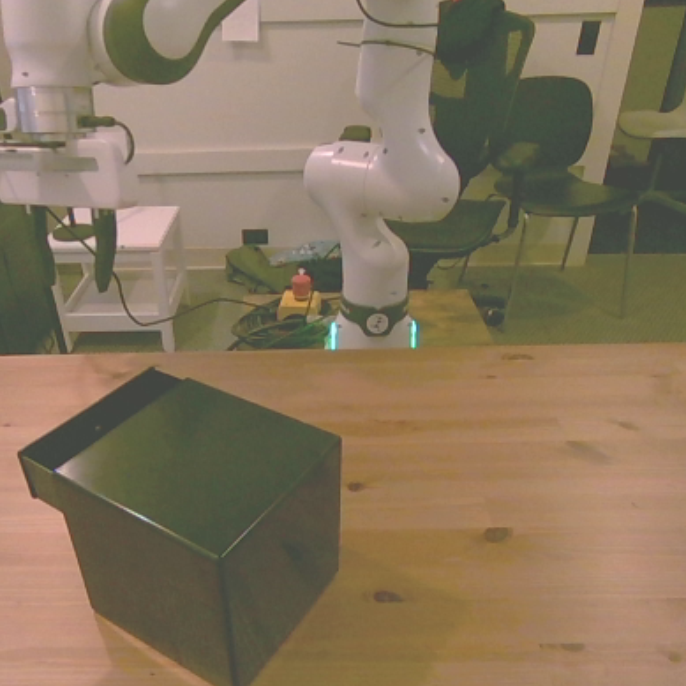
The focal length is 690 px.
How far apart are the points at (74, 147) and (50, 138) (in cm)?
2.9
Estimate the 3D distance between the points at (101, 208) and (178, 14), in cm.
21.6
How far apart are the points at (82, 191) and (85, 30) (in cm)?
16.8
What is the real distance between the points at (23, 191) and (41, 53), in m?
0.159
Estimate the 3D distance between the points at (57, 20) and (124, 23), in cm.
8.0
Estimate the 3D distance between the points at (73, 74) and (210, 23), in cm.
15.7
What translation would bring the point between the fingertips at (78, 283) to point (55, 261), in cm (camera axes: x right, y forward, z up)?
-3.3, 1.5, 2.9
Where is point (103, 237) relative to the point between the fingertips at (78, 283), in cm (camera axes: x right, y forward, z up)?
4.4, -5.6, 4.3
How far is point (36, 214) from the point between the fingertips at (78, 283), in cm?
9.4
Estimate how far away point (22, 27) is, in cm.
70.8
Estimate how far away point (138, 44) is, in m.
0.694
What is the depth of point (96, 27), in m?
0.734
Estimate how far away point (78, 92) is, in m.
0.745
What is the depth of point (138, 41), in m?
0.692
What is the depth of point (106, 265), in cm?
81.5
